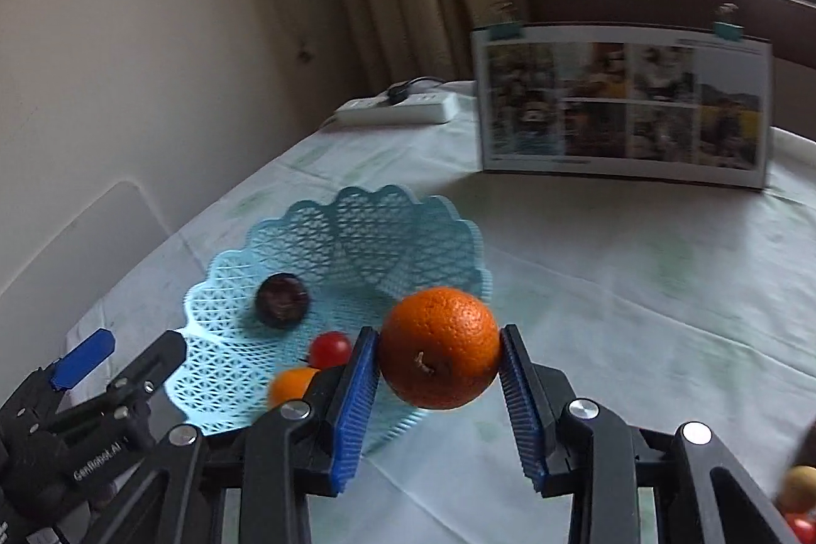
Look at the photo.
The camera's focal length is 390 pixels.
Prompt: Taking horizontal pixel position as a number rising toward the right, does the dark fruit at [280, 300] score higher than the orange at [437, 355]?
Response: no

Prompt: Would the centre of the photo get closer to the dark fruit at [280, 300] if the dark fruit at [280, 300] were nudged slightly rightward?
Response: yes

